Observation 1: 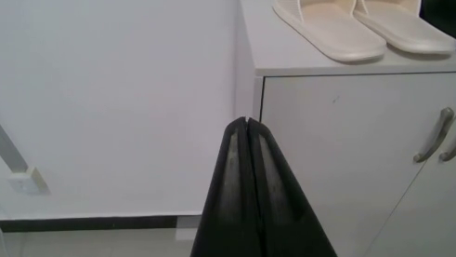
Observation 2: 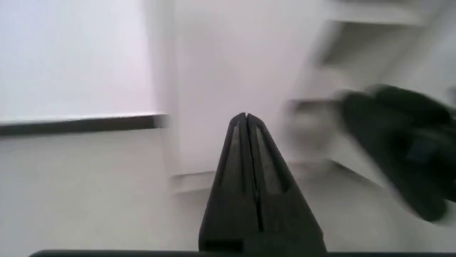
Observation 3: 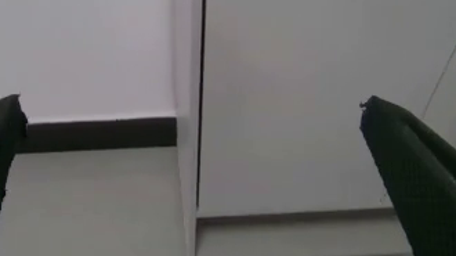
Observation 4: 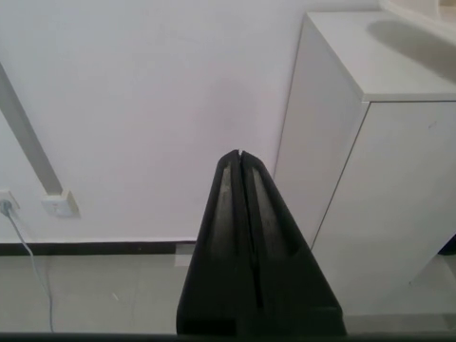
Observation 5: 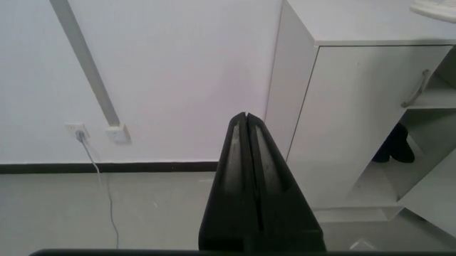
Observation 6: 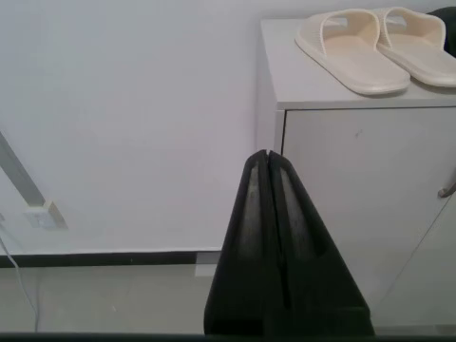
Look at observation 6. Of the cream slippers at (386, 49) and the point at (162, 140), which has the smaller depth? The cream slippers at (386, 49)
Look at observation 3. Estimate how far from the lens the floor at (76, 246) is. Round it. 59 cm
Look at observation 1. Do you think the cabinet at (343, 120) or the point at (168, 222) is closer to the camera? The cabinet at (343, 120)
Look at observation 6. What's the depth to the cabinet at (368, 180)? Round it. 33 cm
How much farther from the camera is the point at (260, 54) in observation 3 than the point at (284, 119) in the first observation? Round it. 6 cm
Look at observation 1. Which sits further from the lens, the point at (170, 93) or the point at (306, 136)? The point at (170, 93)
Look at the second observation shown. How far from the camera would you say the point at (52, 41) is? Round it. 44 cm
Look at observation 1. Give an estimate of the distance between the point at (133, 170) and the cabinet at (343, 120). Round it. 52 cm
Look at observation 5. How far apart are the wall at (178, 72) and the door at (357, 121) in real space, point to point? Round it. 46 cm
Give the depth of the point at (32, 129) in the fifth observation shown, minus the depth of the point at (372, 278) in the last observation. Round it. 27 cm
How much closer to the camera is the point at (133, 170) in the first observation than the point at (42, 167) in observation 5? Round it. 19 cm
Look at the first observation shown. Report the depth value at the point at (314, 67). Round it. 27 cm
